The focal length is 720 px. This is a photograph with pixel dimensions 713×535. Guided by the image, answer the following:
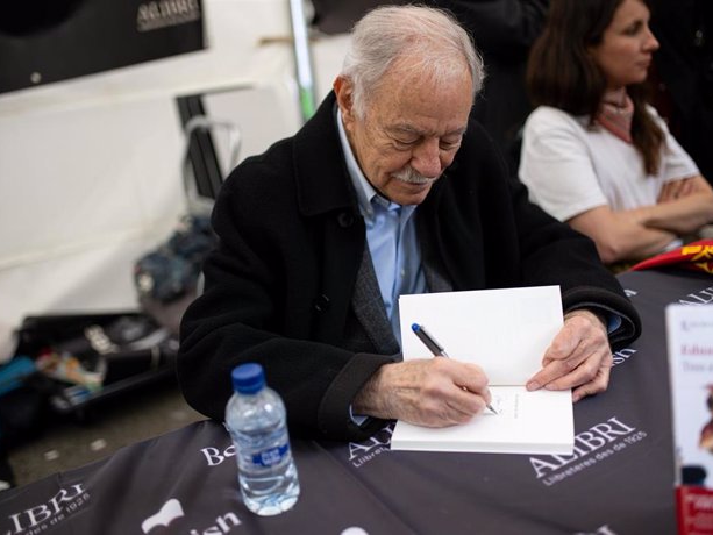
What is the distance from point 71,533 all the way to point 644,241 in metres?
1.69

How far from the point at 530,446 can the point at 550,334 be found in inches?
9.3

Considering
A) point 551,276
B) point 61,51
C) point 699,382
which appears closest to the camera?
point 699,382

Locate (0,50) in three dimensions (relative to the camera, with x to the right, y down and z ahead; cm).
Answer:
(-145, -88, 299)

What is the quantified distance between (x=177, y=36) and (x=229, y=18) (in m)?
0.44

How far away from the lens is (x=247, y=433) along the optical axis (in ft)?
3.12

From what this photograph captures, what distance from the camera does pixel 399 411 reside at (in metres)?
1.10

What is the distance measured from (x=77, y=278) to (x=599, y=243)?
8.61 ft

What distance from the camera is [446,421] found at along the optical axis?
1.08 metres

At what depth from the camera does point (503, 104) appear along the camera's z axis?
296cm

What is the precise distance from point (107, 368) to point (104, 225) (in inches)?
38.9

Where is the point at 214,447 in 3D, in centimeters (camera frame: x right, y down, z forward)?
(-22, 28, 113)

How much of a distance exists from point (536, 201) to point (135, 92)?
229cm

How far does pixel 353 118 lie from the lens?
4.55ft

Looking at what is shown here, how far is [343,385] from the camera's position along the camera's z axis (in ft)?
3.63

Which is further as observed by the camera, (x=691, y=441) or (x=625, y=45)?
(x=625, y=45)

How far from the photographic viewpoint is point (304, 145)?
142 centimetres

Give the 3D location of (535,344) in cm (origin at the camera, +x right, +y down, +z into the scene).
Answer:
(30, 13, 119)

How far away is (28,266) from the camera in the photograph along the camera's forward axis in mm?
3507

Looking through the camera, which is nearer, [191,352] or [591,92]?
[191,352]

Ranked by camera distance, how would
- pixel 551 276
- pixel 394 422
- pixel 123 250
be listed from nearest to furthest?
pixel 394 422
pixel 551 276
pixel 123 250

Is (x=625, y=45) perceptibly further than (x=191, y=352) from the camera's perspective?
Yes

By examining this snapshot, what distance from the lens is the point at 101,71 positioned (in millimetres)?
3256
